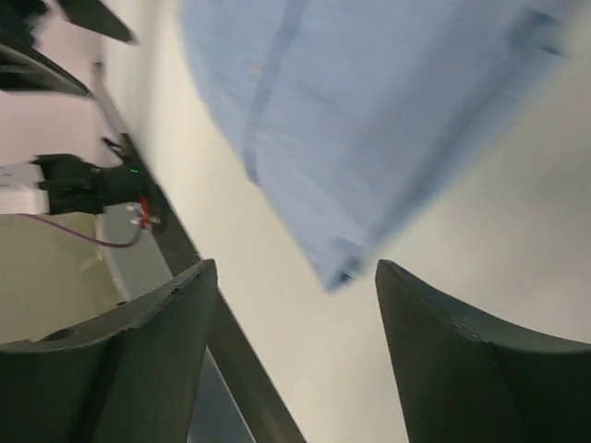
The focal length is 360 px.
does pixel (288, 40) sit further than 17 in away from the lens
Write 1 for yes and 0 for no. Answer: 0
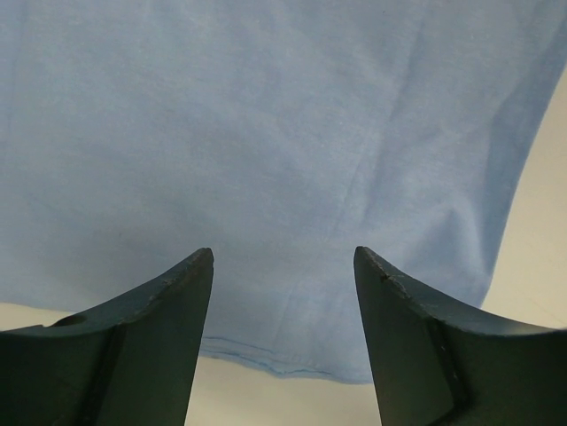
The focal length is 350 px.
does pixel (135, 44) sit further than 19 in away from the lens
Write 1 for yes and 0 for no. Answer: 0
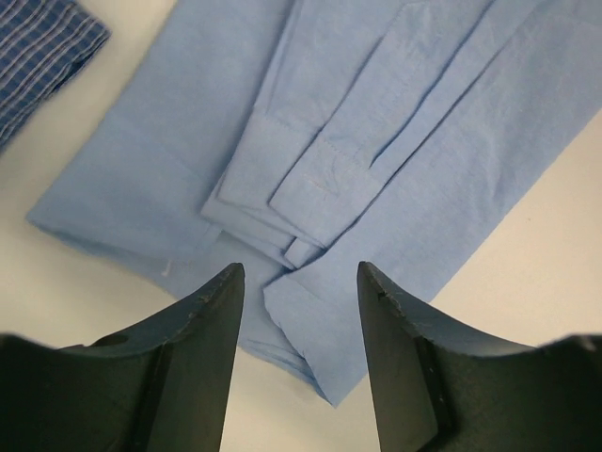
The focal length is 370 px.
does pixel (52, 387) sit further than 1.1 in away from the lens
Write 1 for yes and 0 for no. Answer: 1
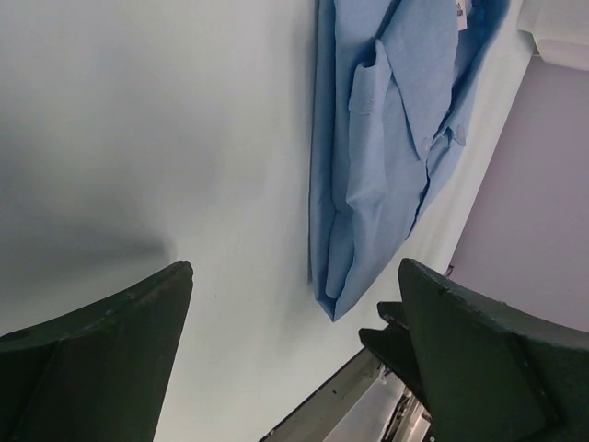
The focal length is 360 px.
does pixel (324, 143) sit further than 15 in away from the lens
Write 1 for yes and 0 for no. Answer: 0
